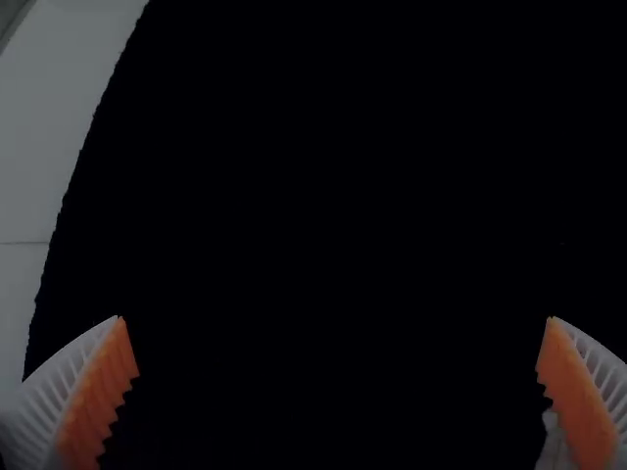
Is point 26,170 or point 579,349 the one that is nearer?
point 579,349

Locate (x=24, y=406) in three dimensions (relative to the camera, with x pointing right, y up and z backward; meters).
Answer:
(-0.059, -0.030, -0.079)

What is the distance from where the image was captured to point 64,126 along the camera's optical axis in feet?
1.263

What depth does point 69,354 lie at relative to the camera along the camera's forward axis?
0.095 meters

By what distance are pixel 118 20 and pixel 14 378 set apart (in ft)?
1.197

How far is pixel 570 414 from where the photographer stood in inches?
3.70

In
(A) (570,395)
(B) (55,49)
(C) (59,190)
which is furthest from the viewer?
(B) (55,49)

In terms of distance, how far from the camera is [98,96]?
1.307ft

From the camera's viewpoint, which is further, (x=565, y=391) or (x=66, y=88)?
(x=66, y=88)

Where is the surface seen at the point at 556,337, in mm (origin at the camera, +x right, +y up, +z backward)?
(45, -19, -103)

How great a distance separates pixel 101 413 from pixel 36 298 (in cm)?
25.6

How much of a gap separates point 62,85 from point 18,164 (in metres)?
0.092

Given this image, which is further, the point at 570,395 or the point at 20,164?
the point at 20,164

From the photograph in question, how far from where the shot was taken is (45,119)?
392 millimetres

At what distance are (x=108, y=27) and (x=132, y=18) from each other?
0.027m

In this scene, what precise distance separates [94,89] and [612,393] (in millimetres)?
445

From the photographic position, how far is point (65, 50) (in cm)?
44.2

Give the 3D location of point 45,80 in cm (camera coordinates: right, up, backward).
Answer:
(-28.5, 15.8, -42.0)

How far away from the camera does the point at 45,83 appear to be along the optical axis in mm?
418

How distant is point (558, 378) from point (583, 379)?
0.012 m

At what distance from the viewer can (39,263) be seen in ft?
1.059

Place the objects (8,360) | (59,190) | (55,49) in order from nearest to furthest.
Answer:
(8,360) → (59,190) → (55,49)

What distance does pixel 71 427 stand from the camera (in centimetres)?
8.3
